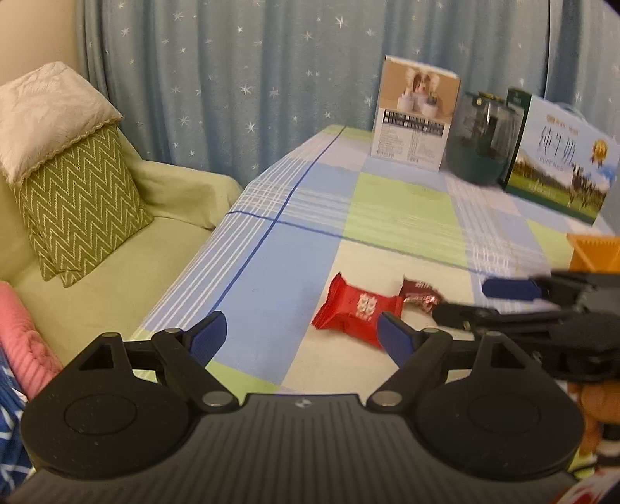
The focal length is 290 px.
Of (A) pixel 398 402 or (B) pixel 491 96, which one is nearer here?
(A) pixel 398 402

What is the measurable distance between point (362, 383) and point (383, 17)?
712 millimetres

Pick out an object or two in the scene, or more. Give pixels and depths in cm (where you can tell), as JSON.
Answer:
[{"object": "dark glass jar", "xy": [481, 140]}, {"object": "milk carton box", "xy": [562, 163]}, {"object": "bright red packet", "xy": [357, 310], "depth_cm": 20.3}, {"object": "orange container", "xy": [593, 252]}, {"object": "smaller dark red foil candy", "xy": [421, 295], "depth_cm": 23.1}, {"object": "white box", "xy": [415, 113], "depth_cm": 43.1}]

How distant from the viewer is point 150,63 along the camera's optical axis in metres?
0.75

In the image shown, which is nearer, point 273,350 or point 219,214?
point 273,350

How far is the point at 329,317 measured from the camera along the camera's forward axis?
203mm

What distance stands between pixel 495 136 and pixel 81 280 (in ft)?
3.39

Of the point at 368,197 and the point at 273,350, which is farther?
the point at 368,197

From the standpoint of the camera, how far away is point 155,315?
8.34 inches

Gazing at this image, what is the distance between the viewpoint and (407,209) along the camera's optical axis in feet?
1.18

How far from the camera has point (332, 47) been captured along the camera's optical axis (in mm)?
586

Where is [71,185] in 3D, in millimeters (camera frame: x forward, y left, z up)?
(589, 630, 162)

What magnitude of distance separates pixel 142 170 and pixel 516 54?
3.627 feet

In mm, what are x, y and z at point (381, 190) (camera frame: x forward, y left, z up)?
(394, -111, 77)

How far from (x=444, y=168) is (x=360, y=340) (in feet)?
1.40

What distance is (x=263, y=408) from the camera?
5.7 cm

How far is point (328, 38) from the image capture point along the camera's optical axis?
575mm

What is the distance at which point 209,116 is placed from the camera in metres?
0.84
